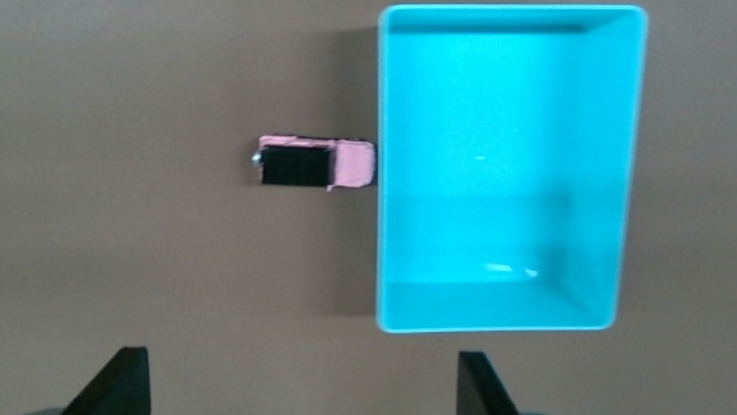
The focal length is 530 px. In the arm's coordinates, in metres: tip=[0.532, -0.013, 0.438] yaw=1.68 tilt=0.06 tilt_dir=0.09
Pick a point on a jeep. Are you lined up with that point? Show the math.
Jeep: pixel (313, 165)
Spot straight below the gripper: (329, 160)
Offset right in the image ≈ -0.018 m
Offset up in the image ≈ -0.006 m
Image right, in the arm's axes = (cos(yaw), sin(yaw)) = (cos(1.68), sin(1.68)) = (-0.109, 0.994)
Image up, in the arm's axes = (-sin(yaw), cos(yaw)) = (-0.994, -0.109)
Move = offset right × image right + offset up × image up = -0.018 × (-0.109, 0.994) + (-0.006) × (-0.994, -0.109) = (0.008, -0.017) m
Goal = tip + move = (0.532, -0.013) + (0.008, -0.017) = (0.540, -0.030) m
Distance to move = √(0.008² + (-0.017)²) = 0.019 m
Lined up (within 0.02 m)? 0.019 < 0.02, so yes
